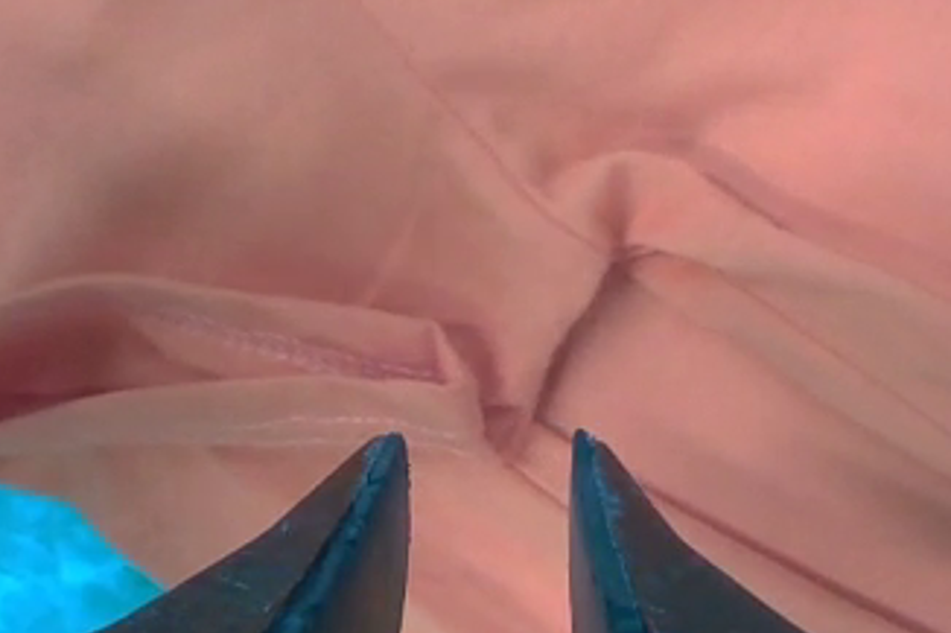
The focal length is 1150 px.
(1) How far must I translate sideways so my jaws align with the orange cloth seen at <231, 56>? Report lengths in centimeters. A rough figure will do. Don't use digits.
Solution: left six centimetres
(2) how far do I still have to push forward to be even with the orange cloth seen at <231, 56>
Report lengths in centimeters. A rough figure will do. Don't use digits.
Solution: eleven centimetres
